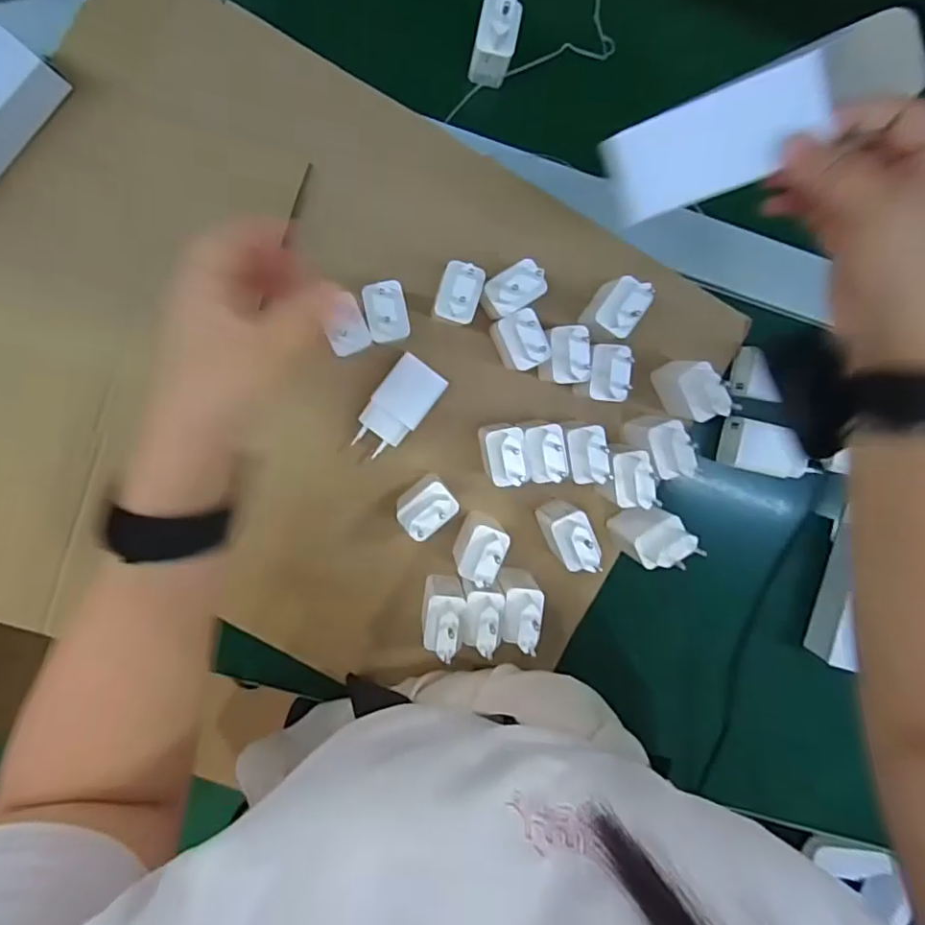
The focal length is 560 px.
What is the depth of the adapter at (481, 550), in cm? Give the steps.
Edges: (493, 519), (466, 581)
True size ≈ 4.9 cm
Size in the image = sqrt((493 - 466)^2 + (581 - 519)^2) = 68 px
Depth = focal length * true size / size in the image = 560 * 4.9 / 68 = 40.4 cm
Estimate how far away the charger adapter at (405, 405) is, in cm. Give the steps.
Edges: (437, 373), (372, 459)
True size ≈ 8.1 cm
Size in the image = sqrt((437 - 372)^2 + (459 - 373)^2) = 108 px
Depth = focal length * true size / size in the image = 560 * 8.1 / 108 = 42.0 cm
